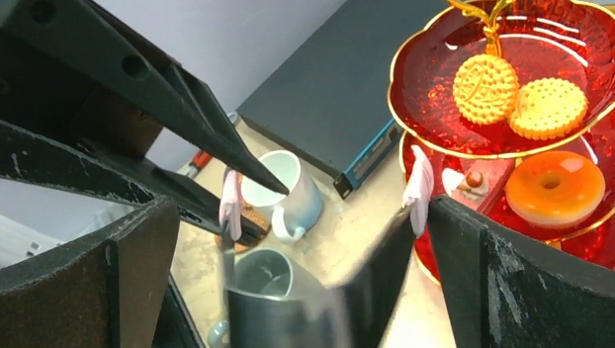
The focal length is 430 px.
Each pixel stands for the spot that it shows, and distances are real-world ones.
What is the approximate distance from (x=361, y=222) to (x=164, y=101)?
44.1cm

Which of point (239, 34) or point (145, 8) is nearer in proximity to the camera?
point (145, 8)

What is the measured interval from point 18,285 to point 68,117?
0.10 m

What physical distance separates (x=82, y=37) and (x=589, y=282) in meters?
0.15

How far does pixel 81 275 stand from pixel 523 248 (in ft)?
0.31

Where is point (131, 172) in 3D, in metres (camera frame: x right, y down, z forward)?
(-0.068, -0.001, 0.166)

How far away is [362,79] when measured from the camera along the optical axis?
67.0 centimetres

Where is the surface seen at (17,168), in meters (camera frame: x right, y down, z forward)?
(-0.099, -0.002, 0.145)

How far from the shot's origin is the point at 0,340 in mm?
64

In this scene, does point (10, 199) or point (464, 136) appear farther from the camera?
point (10, 199)

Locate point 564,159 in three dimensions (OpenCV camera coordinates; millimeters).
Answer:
(209, -12, 347)

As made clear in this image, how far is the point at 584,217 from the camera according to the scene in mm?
321

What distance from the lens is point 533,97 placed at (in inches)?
11.30

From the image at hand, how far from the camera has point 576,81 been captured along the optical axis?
28.1 centimetres

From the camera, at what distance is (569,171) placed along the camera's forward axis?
0.34m

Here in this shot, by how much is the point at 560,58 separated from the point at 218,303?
1.632ft

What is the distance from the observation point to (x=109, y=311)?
0.10m

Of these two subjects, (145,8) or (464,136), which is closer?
(464,136)

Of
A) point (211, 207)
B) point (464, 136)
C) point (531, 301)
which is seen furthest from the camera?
point (464, 136)

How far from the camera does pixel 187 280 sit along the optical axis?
645 millimetres

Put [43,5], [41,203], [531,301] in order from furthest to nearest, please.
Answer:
[41,203] > [43,5] > [531,301]

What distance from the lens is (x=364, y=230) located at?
22.13 inches

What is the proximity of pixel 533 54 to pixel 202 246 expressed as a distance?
52.8 centimetres
